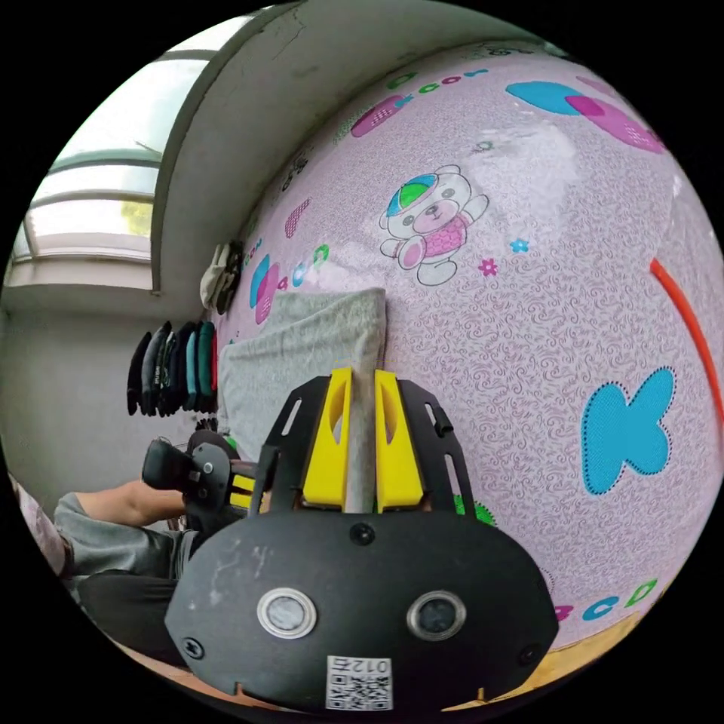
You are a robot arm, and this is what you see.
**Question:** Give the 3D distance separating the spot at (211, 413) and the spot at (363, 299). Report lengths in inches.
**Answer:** Around 48.7 inches.

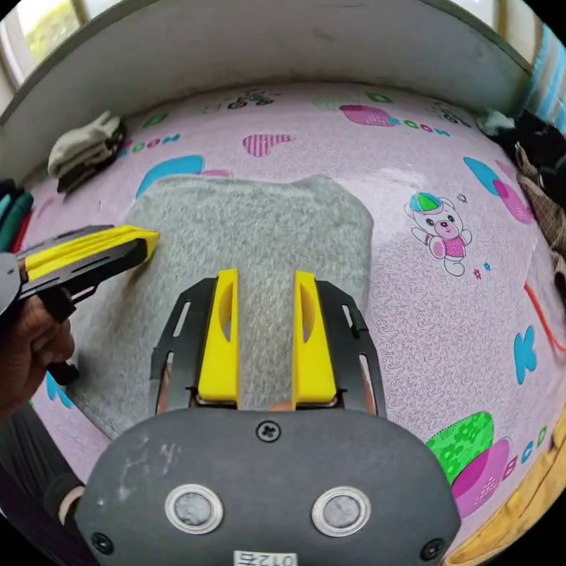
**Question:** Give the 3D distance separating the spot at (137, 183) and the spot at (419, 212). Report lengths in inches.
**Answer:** Around 21.7 inches.

